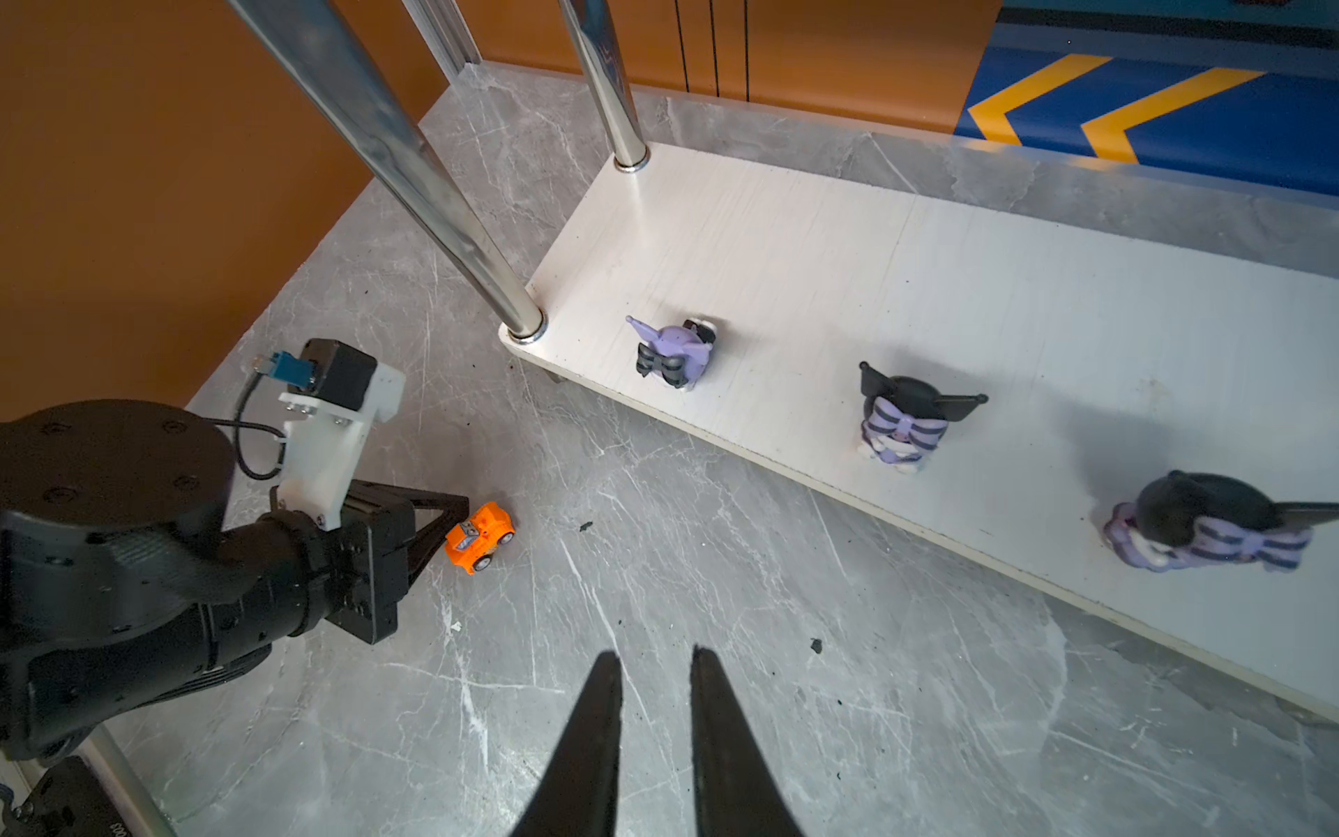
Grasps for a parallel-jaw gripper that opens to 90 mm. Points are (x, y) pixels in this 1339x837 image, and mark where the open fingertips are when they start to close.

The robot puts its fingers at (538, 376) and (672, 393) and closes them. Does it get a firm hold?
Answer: No

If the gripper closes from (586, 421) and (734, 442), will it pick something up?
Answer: No

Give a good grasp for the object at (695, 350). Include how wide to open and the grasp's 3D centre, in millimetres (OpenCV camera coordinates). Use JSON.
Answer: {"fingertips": [[624, 376], [733, 353]], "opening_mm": 66, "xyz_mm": [14, -22, 279]}

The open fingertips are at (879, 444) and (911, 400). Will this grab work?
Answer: No

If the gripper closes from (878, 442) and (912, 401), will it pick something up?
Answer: No

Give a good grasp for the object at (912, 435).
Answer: [[860, 466], [929, 379]]

